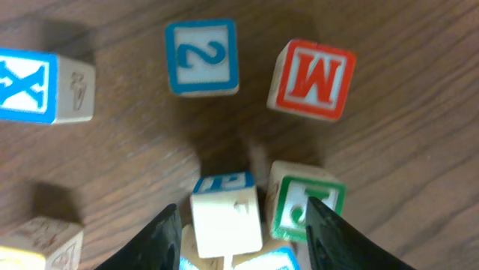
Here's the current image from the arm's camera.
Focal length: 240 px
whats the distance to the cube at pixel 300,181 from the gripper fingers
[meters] 0.035 meters
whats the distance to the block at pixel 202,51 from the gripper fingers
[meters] 0.072 meters
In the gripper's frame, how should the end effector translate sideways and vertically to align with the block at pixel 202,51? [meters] left: 0.015 meters and up: 0.060 meters
